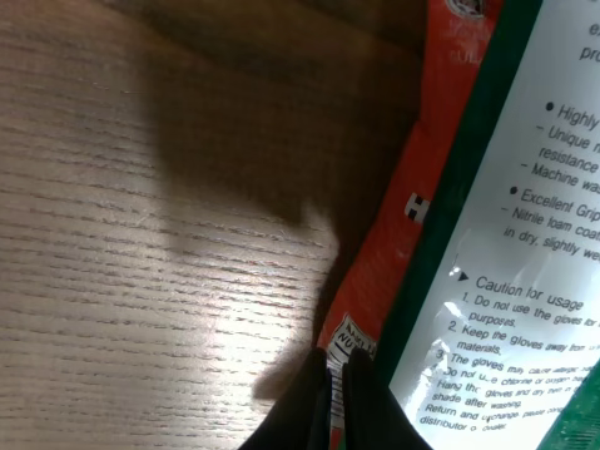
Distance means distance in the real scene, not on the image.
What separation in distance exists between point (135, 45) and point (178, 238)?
0.05m

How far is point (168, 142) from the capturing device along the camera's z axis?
0.356ft

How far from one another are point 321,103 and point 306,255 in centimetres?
4.4

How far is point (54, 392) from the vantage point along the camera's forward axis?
130mm

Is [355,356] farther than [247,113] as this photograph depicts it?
No

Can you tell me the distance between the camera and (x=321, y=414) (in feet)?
0.24

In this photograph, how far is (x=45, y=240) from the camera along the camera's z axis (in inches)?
4.48

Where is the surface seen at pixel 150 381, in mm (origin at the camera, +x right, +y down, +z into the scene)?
(-47, 50, 133)

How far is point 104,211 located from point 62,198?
0.01 meters

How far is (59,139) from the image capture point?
10.6 centimetres

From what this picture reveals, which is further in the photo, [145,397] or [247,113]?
[145,397]

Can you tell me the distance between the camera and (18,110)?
10.2 cm

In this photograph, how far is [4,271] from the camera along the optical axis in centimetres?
11.5

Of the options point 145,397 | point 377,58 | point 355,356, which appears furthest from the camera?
point 145,397

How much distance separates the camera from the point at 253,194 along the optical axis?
11.6 cm

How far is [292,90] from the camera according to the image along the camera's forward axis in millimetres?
108

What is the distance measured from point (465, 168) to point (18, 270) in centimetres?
11.8

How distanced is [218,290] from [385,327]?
2.13 inches

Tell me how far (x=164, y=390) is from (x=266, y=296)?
4.6 cm

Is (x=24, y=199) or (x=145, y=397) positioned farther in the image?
(x=145, y=397)

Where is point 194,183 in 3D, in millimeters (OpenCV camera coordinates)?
(-28, -11, 113)

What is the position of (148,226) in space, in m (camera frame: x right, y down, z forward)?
(-0.041, 0.000, 0.116)

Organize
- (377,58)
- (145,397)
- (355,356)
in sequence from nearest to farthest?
1. (355,356)
2. (377,58)
3. (145,397)
